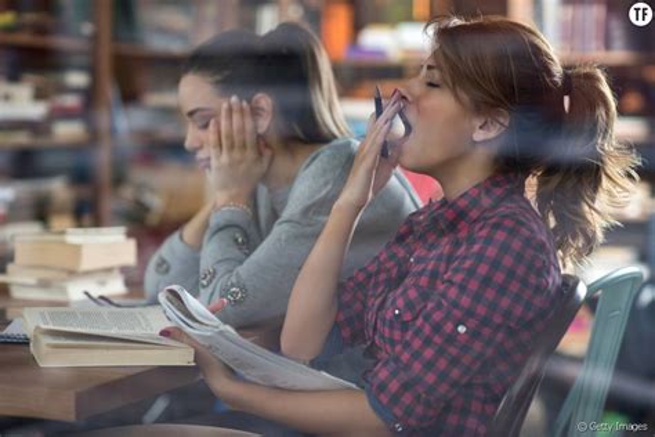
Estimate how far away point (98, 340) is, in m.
2.876
